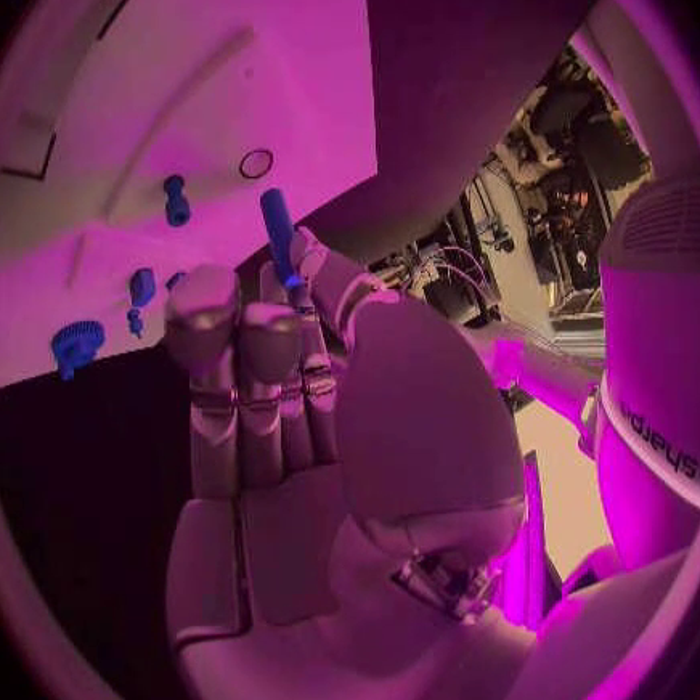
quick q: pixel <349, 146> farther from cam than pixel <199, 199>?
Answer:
yes
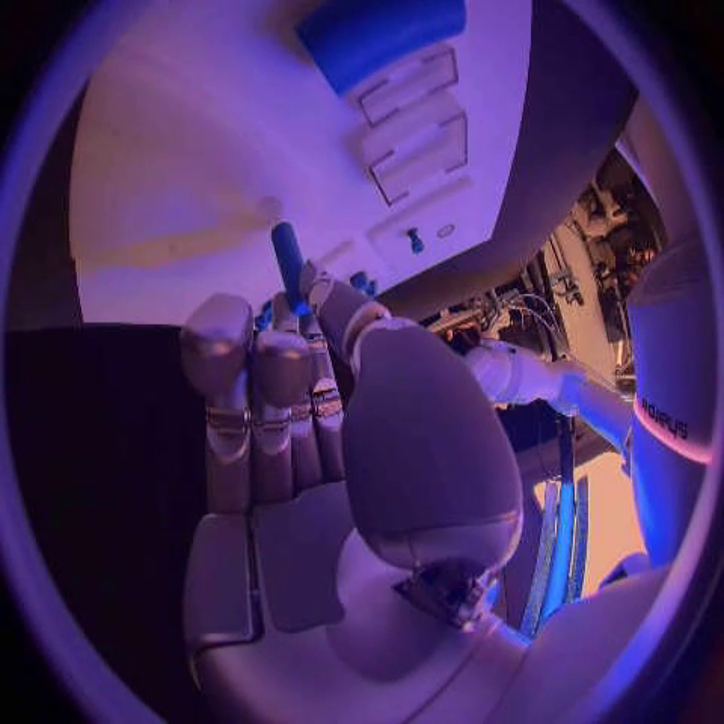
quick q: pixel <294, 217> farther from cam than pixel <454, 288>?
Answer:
no
